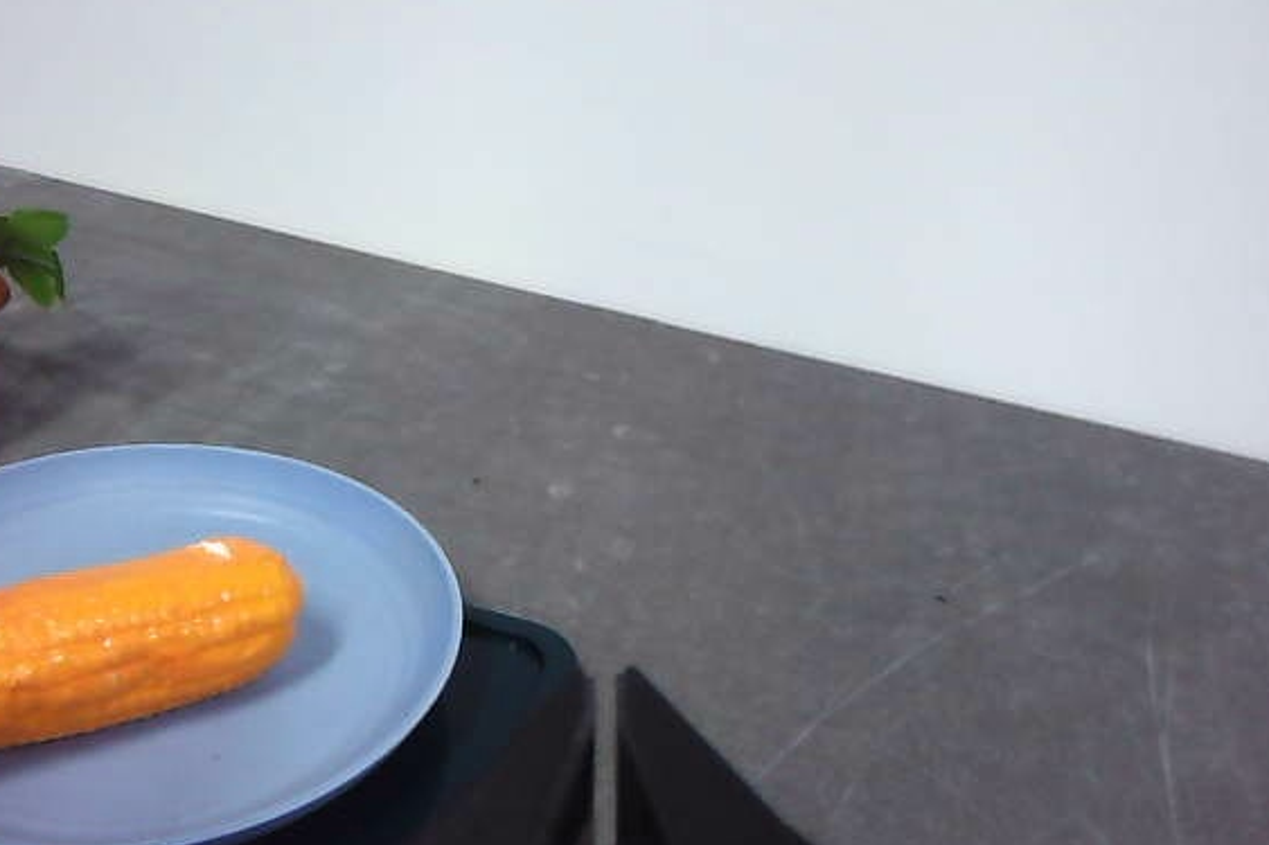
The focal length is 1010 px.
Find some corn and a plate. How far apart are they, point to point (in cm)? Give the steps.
Corn: at (82, 650), depth ~ 28.4 cm
Plate: at (199, 778), depth ~ 30.0 cm
Difference in the image plane ~ 4.9 cm
Depth difference = 30.0 - 28.4 = 1.6 cm
Straight-line distance = sqrt(difference in the image plane**2 + depth difference**2) = sqrt(4.9**2 + 1.6**2) = 5.2 cm
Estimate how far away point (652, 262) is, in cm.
71.9
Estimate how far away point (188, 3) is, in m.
0.71
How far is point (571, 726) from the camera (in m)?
0.10
